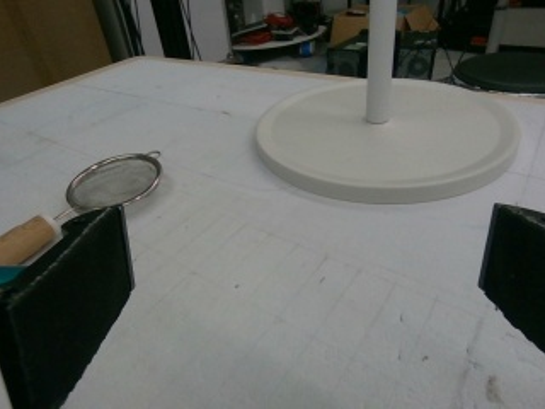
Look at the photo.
Operator: What's the depth of the strainer at (113,181) in this frame? Use millimetres. Return JSON.
Robot: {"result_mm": 298}
Operator: Which lies at a shorter distance from the camera: the point at (17,53) or the point at (290,324)? Return JSON.
Robot: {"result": "point at (290,324)"}
Operator: Please tell me the depth of the point at (312,282) as seen from the camera. Use millimetres. Return JSON.
Robot: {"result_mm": 189}
